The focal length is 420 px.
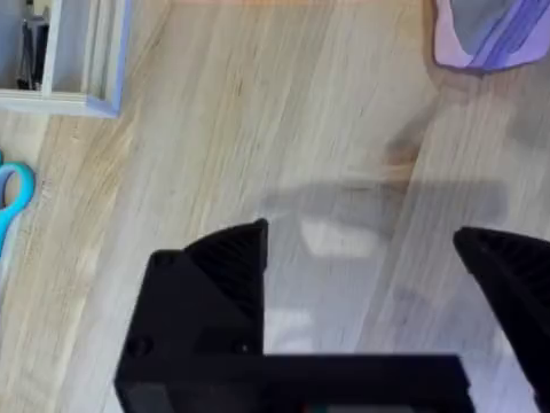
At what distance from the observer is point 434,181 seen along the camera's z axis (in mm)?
297

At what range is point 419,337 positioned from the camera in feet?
0.97

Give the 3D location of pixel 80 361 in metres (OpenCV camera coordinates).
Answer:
(-0.172, 0.138, 0.366)

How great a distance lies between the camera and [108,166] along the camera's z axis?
0.36 metres

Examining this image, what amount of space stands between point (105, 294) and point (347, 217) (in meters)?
0.22

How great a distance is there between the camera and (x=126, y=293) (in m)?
0.36

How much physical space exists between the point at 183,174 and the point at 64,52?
13.9 cm

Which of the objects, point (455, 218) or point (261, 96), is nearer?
point (455, 218)

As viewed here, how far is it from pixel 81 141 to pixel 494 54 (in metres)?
0.33

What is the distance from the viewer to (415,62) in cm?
30.4

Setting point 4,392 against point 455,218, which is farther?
point 4,392

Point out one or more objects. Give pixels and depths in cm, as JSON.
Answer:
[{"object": "wooden box", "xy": [48, 57], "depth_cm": 33.5}, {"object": "bag", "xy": [495, 32], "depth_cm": 24.6}]

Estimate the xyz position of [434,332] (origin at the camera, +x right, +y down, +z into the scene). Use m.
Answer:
(0.112, 0.088, 0.293)

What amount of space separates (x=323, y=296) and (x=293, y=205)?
0.07 metres

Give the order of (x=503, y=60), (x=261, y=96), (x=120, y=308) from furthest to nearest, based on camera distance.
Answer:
(x=120, y=308)
(x=261, y=96)
(x=503, y=60)

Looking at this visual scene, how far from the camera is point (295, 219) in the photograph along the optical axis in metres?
0.32

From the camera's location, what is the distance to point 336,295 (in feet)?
1.02

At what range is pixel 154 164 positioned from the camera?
0.35 m
